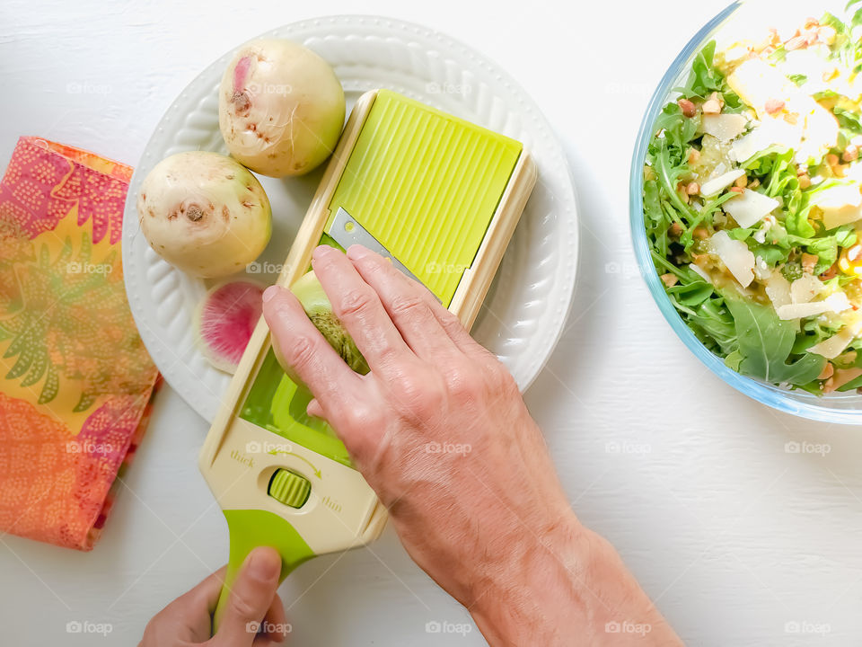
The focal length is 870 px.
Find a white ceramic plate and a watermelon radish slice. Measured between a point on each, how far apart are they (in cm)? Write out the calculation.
White ceramic plate: at (360, 70), depth ≈ 52.4 cm
Watermelon radish slice: at (228, 322), depth ≈ 51.7 cm
Gap across the image ≈ 16.9 cm
Depth gap = 52.4 - 51.7 = 0.7 cm
Distance = √(gap across the image² + depth gap²) = √(16.9² + 0.7²) = 16.9 cm
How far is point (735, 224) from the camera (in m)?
0.474
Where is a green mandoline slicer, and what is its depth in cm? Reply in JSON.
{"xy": [429, 241], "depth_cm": 48.1}
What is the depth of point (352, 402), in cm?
41.7
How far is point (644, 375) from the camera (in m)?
0.534
